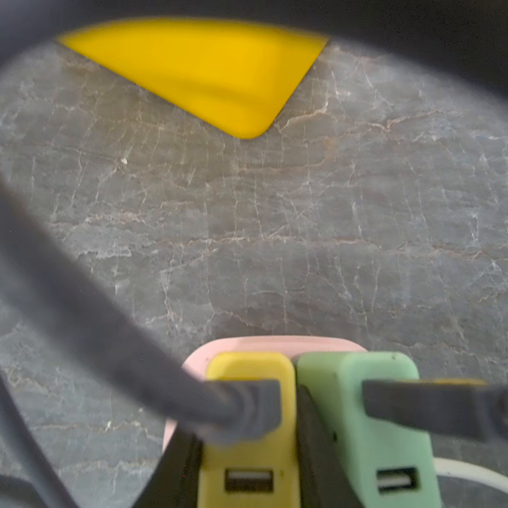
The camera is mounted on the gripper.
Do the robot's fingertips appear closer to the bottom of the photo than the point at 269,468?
no
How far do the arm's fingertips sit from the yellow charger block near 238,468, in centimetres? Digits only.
2.0
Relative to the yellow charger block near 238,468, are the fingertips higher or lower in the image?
higher
